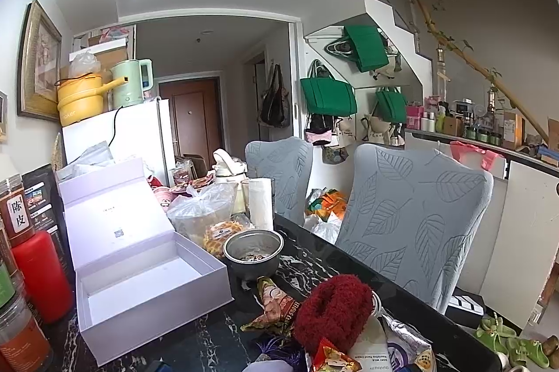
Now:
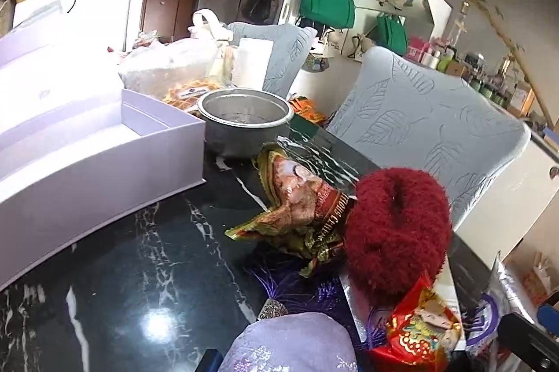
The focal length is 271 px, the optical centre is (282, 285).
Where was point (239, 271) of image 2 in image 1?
[250, 348]
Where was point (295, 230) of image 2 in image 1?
[274, 324]
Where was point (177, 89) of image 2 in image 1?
[211, 231]
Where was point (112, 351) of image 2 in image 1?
out of view
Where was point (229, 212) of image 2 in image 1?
[249, 315]
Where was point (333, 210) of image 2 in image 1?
[288, 312]
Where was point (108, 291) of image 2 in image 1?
[182, 360]
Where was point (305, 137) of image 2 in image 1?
[305, 252]
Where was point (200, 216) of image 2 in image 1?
[230, 321]
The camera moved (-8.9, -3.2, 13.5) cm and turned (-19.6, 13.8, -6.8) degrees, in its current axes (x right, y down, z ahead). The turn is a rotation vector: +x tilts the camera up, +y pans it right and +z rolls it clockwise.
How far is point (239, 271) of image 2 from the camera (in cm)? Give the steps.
Match in image 1: (250, 348)
Lens distortion: small
With the camera's turn undone = (250, 348) rotated by (19.6, -13.8, 6.8) degrees = (179, 246)
Parallax in x = 179 − 239 = -60 px
Pixels from centre = 179 − 282 = -103 px
Depth = (focal length × move right − pixels from centre × move ahead) / parallax = (271 × (-8.9) − (-103) × 13.5) / (-60) = (-2411.9 − (-1390.5)) / (-60) = -1021.4 / (-60) = 17.0 cm
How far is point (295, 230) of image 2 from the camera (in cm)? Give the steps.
Match in image 1: (274, 324)
Lens distortion: small
With the camera's turn undone = (274, 324) rotated by (19.6, -13.8, 6.8) degrees = (207, 224)
Parallax in x = 207 − 295 = -88 px
Pixels from centre = 207 − 282 = -75 px
Depth = (focal length × move right − pixels from centre × move ahead) / parallax = (271 × (-8.9) − (-75) × 13.5) / (-88) = (-2411.9 − (-1012.5)) / (-88) = -1399.4 / (-88) = 15.9 cm
